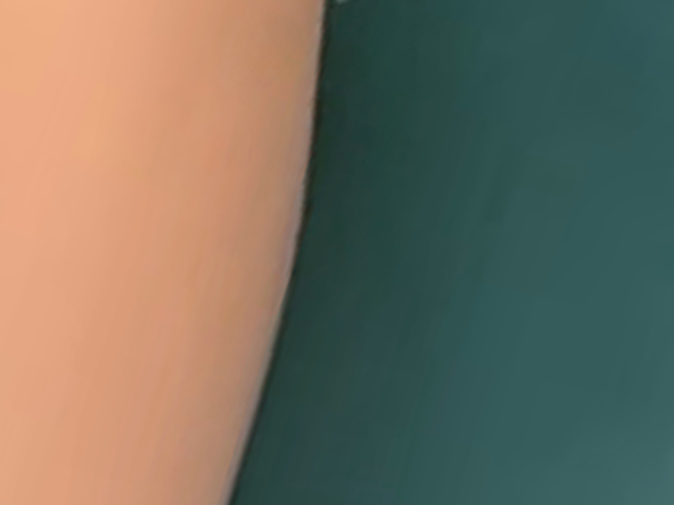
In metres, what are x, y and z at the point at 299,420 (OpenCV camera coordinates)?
(-0.006, 0.025, 0.239)

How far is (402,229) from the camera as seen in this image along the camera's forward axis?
0.260 metres

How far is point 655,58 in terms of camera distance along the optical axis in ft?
0.932

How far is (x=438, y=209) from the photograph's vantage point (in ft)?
0.861

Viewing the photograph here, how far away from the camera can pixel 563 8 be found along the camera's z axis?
29.1 cm

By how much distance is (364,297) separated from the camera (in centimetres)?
25.2

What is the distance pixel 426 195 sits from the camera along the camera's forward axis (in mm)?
264

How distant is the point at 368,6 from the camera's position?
29.1 cm

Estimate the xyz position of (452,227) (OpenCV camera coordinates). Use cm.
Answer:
(1.9, -0.4, 26.0)

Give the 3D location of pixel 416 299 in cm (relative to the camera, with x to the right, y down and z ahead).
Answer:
(1.3, 0.7, 25.3)

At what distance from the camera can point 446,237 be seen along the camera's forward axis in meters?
0.259

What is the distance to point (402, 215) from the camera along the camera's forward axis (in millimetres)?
262
